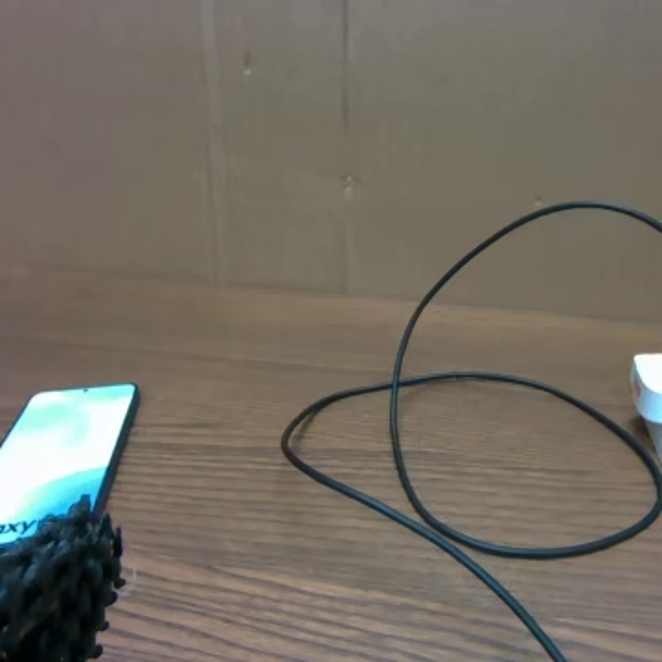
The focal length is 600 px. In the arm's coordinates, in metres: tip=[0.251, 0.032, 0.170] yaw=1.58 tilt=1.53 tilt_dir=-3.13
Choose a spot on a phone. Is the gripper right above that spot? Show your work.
Phone: pixel (52, 466)
Where the gripper would land: below the picture
Offset right in the picture: about -0.224 m
Offset up in the picture: about 0.217 m
Picture right, in the arm's axes = (cos(yaw), sin(yaw)) = (cos(1.58), sin(1.58)) = (-0.009, 1.000)
Picture up, in the arm's axes = (-sin(yaw), cos(yaw)) = (-1.000, -0.009)
Move = offset right * picture right + offset up * picture up = -0.224 * (-0.009, 1.000) + 0.217 * (-1.000, -0.009) = (-0.215, -0.226) m
New position = tip + move = (0.251, 0.032) + (-0.215, -0.226) = (0.036, -0.194) m
Distance to move = sqrt((-0.215)^2 + (-0.226)^2) = 0.312 m
Lined up (within 0.02 m)? 0.312 >= 0.02, so no
